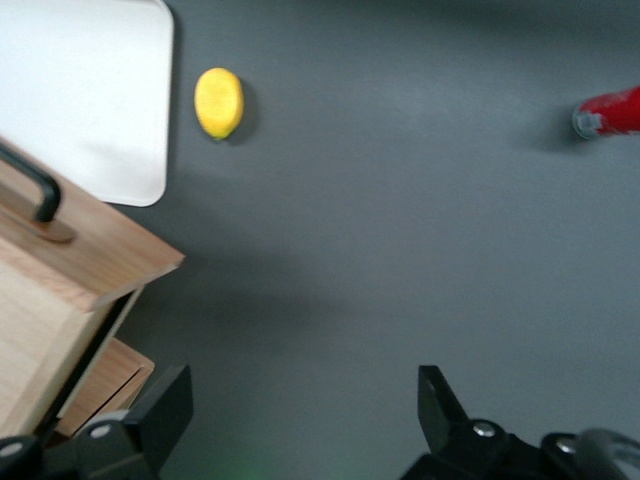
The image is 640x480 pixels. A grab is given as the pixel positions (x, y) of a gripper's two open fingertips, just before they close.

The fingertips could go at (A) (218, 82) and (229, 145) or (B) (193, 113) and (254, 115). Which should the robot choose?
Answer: B

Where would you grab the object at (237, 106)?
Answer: [[190, 96], [256, 112]]

